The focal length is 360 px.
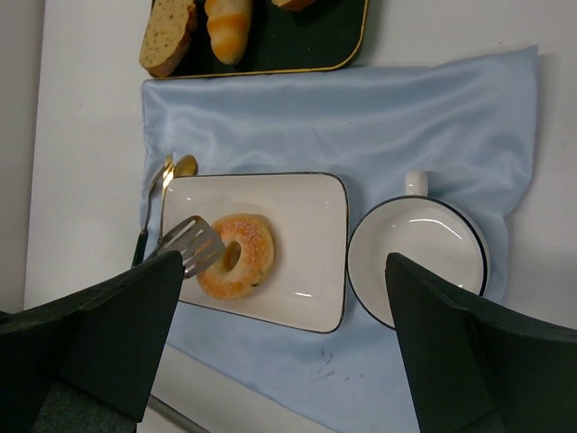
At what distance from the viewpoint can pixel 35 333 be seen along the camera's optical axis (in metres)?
0.069

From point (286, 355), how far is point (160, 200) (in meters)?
0.267

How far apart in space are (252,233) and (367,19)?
240 mm

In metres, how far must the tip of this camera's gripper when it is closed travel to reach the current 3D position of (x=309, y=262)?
0.204

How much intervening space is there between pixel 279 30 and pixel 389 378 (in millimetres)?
377

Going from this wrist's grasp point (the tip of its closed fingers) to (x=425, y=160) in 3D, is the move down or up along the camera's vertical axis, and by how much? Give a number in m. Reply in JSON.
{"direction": "up", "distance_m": 0.065}

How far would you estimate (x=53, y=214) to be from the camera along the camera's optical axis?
2.139 feet

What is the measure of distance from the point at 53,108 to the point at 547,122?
0.760 metres

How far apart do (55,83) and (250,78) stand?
480 millimetres

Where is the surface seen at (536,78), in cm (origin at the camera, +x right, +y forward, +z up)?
(17.5, 25.4, 9.9)

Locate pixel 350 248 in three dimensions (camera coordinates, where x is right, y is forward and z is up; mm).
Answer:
(45, 297, -29)

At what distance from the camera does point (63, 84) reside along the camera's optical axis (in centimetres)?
63.3

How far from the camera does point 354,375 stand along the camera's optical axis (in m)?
0.345

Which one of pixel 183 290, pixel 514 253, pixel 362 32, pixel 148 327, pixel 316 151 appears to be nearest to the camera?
pixel 148 327

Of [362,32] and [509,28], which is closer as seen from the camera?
[509,28]

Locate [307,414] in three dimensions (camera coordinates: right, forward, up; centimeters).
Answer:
(1.2, 36.8, -21.0)

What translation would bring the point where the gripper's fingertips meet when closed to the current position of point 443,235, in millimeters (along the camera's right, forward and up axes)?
(123, 132, 2)

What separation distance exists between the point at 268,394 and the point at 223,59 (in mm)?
384

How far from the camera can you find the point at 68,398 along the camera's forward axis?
7.8cm

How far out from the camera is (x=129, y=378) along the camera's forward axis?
0.346ft

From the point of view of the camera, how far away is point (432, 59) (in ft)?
1.020

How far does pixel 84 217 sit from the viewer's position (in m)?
0.599

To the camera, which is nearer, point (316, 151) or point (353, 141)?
point (353, 141)

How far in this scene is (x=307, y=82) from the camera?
35.2 cm

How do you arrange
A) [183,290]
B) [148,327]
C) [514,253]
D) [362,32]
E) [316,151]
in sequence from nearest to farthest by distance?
[148,327], [514,253], [362,32], [316,151], [183,290]

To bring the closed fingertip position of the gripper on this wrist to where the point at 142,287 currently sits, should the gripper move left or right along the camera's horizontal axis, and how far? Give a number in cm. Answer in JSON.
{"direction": "left", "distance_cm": 4.4}

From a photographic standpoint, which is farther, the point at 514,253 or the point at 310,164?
the point at 310,164
